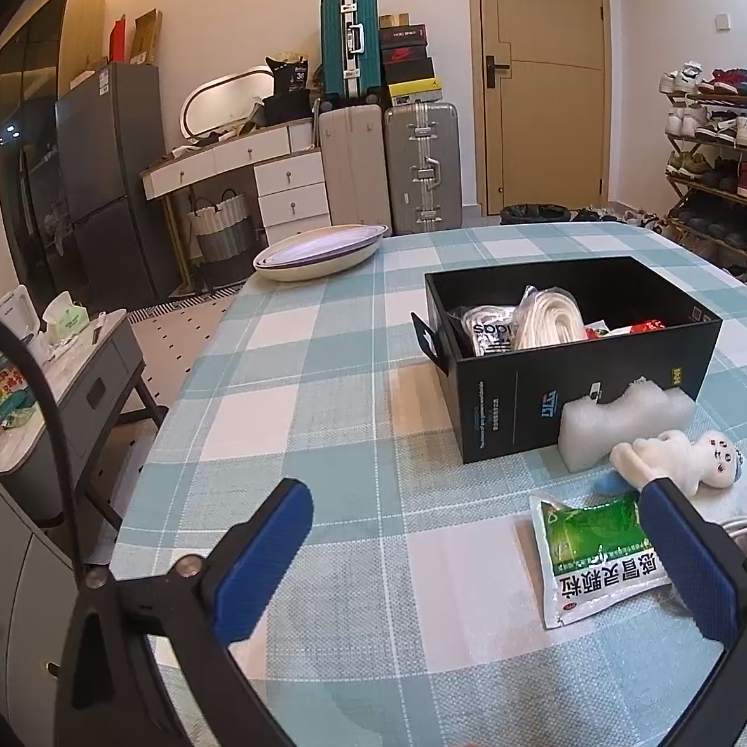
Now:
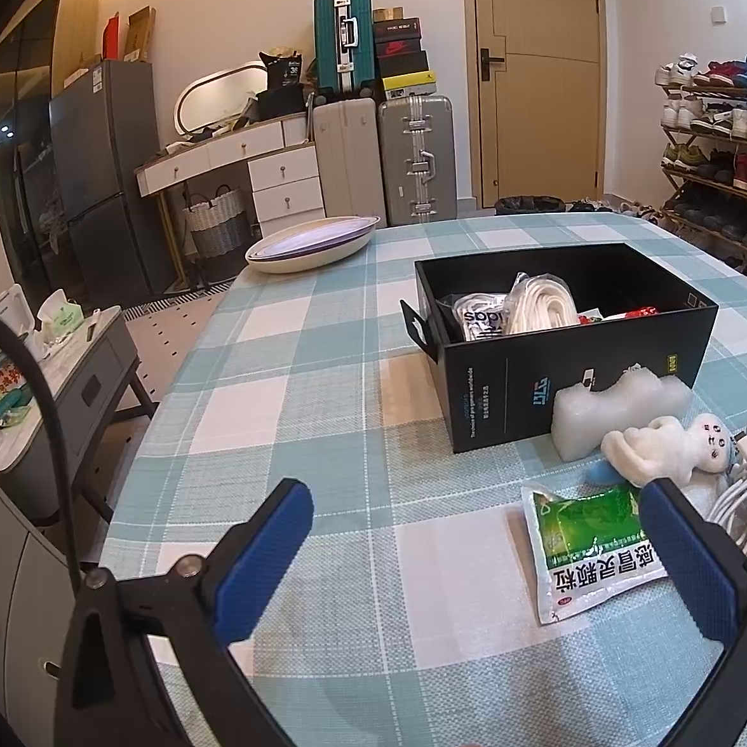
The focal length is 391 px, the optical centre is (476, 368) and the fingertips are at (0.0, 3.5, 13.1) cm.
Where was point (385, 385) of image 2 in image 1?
[394, 395]
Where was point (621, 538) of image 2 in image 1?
[625, 547]
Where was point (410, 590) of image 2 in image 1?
[420, 596]
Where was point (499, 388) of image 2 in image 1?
[509, 401]
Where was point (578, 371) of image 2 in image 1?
[586, 385]
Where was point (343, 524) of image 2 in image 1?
[355, 533]
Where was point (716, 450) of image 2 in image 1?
[722, 464]
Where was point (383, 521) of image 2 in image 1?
[395, 529]
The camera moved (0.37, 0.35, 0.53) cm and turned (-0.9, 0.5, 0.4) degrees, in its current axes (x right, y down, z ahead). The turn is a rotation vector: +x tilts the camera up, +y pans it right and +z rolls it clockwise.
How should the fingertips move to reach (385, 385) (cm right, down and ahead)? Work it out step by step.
Same point in image 1: (394, 395)
Lens distortion: small
Corrected for the turn = (394, 395) rotated by (0.9, -0.5, -0.4) degrees = (391, 389)
Parallax in x = 391 − 385 = 6 px, too small to triangulate
Estimated depth ≈ 27.9 cm
Right of the camera = (x − centre x) × depth / focal length = (385 − 476) × 27.9 / 391 = -6.5 cm
Down from the camera = (y − centre y) × depth / focal length = (385 − 368) × 27.9 / 391 = 1.2 cm
Offset = (right, down, depth) − fingertips = (-6.5, 1.2, 27.9) − (0.0, 3.5, 13.1) = (-6.5, -2.3, 14.8) cm
Between the fingers? no
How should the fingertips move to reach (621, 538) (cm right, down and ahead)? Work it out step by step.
Same point in image 1: (625, 547)
Lens distortion: too large to triangulate
Estimated depth ≈ 16.4 cm
Right of the camera ≈ 6.9 cm
Down from the camera ≈ 8.1 cm
Offset = (right, down, depth) − fingertips = (6.9, 8.1, 16.4) − (0.0, 3.5, 13.1) = (6.9, 4.6, 3.3) cm
Between the fingers? no
